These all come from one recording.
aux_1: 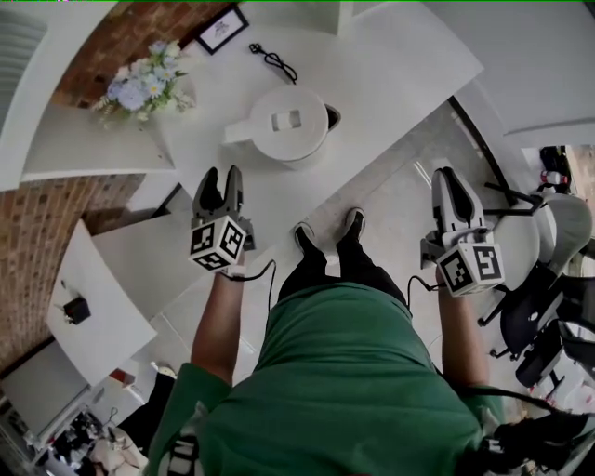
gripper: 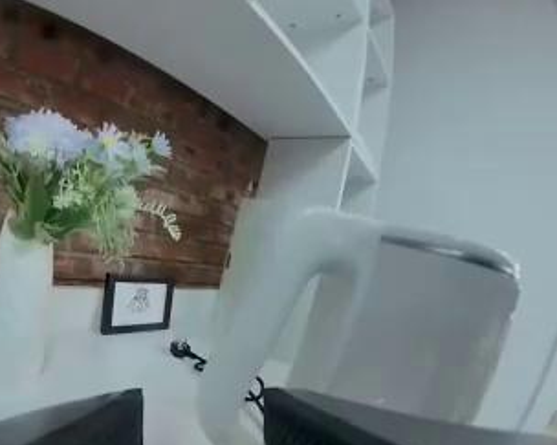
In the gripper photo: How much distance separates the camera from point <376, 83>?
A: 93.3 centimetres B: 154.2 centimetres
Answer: A
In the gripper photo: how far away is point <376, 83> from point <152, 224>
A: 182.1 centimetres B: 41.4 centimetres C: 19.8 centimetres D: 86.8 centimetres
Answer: D
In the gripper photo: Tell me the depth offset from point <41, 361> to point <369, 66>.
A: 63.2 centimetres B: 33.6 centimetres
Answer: A
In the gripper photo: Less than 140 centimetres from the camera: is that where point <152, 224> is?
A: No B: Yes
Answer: B
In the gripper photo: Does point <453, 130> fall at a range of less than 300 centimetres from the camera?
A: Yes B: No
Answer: A
